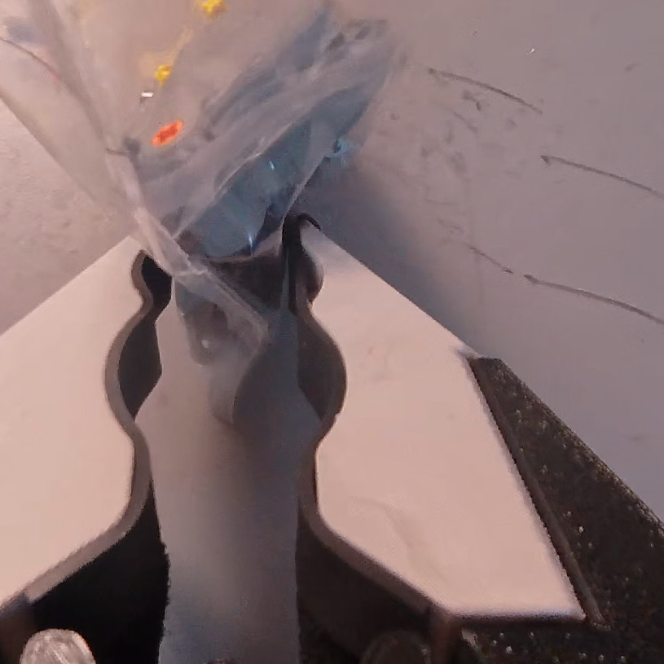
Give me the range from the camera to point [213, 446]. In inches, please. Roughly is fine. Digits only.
6
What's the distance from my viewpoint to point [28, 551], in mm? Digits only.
66
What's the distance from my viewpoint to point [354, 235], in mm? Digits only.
178
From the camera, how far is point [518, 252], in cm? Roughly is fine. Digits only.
18
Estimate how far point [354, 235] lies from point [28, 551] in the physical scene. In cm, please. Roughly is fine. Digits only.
13
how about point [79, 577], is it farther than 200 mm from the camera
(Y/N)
N
